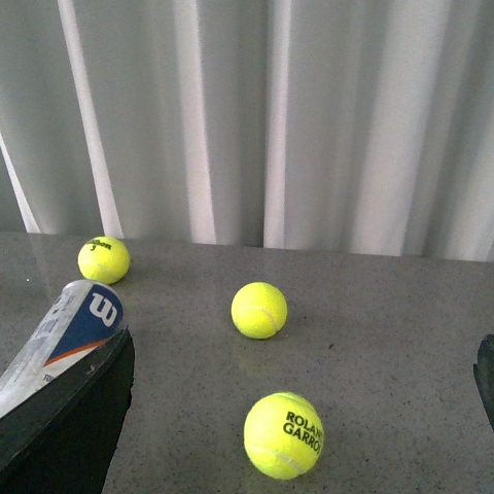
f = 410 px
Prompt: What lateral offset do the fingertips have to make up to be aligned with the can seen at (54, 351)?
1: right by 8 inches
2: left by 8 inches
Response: 2

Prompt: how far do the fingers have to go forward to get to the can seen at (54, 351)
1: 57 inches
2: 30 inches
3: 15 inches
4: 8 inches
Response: 4

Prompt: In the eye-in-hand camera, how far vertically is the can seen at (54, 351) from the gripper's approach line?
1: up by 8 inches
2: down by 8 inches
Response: 2

